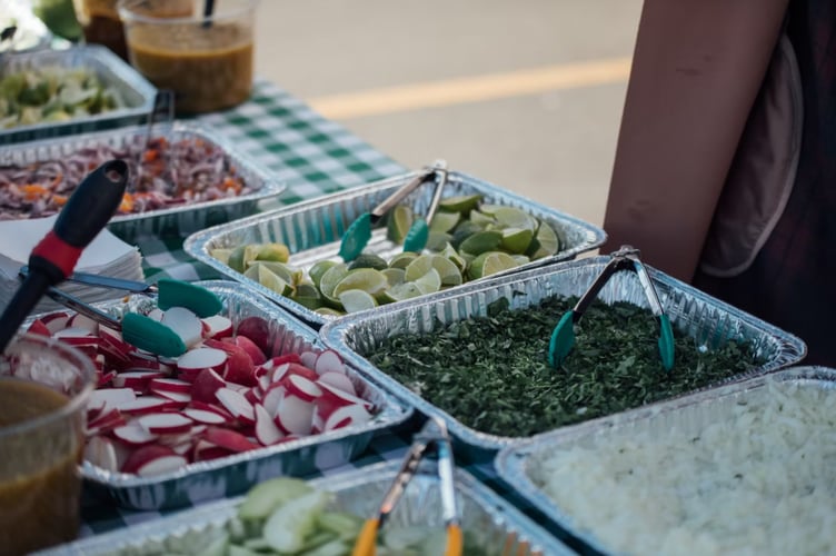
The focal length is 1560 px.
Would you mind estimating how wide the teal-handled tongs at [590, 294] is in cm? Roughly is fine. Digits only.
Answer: 9
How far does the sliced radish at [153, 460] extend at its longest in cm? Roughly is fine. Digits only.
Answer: 4
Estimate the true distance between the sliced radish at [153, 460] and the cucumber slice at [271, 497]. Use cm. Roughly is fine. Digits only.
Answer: 11
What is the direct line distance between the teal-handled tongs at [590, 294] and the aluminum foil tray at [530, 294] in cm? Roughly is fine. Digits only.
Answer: 12
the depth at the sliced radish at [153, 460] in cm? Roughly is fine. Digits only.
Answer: 107
